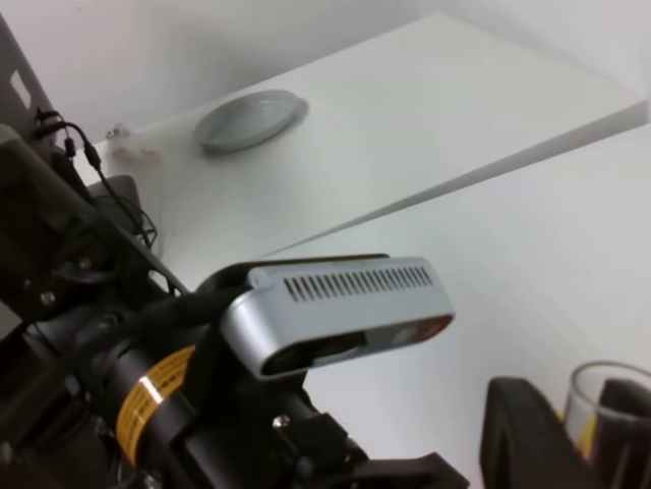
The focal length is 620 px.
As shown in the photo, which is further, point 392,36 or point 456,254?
point 392,36

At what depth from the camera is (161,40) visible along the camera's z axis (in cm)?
142.7

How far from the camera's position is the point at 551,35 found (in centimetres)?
93.7

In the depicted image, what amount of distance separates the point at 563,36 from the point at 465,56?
193 millimetres

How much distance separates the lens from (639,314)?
507 mm

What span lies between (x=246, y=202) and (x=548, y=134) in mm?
413

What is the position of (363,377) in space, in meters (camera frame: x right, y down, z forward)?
(0.043, 0.100, 0.540)

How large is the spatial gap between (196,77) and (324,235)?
2.919ft

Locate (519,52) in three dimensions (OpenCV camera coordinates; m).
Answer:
(0.332, -0.340, 1.010)

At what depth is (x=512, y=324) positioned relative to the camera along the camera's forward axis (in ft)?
1.768

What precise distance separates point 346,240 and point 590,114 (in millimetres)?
357

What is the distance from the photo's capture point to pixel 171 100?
150.7 cm

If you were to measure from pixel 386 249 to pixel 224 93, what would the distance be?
3.194 ft

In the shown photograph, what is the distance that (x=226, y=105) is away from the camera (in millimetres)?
1221

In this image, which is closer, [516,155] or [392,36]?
[516,155]

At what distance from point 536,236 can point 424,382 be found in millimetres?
209

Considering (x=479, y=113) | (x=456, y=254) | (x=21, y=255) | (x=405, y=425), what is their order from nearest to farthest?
(x=21, y=255), (x=405, y=425), (x=456, y=254), (x=479, y=113)

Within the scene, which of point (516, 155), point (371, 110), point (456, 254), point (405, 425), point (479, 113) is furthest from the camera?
point (371, 110)

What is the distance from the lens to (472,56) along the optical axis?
105.9cm

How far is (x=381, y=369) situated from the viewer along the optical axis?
0.542m

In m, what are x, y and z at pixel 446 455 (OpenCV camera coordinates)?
(0.097, 0.142, 0.457)

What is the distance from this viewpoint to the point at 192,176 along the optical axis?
1.020 meters

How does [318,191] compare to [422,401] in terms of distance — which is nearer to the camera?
[422,401]
